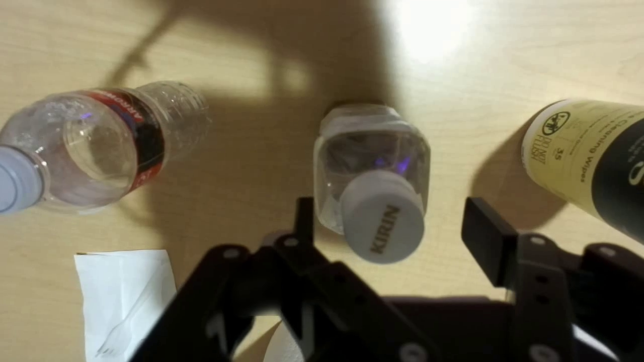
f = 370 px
Query: What distance is the point at (256, 211) from the camera at? Roughly is fine.
Result: From the lens, the point at (256, 211) is about 37 cm away.
Query: farther from camera: the point at (39, 153) or the point at (194, 249)?
Result: Of the point at (39, 153) and the point at (194, 249), the one sitting further away is the point at (194, 249).
Query: distance from the point at (39, 153) to the point at (256, 211)? Roughly is fine.
Result: The real-world distance between the point at (39, 153) and the point at (256, 211) is approximately 22 cm.
Query: What's the as-the-crow-flies distance from the point at (479, 157) to the point at (194, 249)? Roughly is fine.
Result: The distance of the point at (479, 157) from the point at (194, 249) is about 30 cm.
